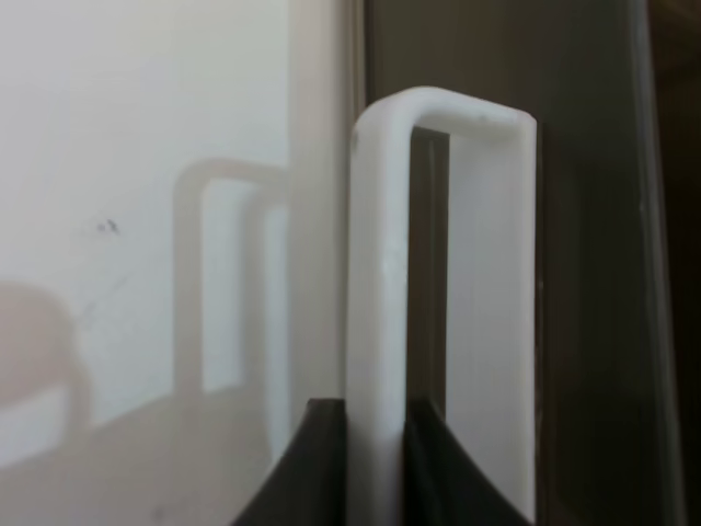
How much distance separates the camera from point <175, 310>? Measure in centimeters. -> roughly 15.0 cm
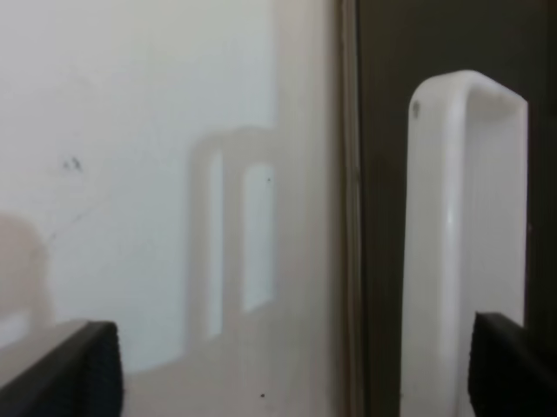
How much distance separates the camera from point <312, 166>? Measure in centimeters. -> roughly 17.7 cm
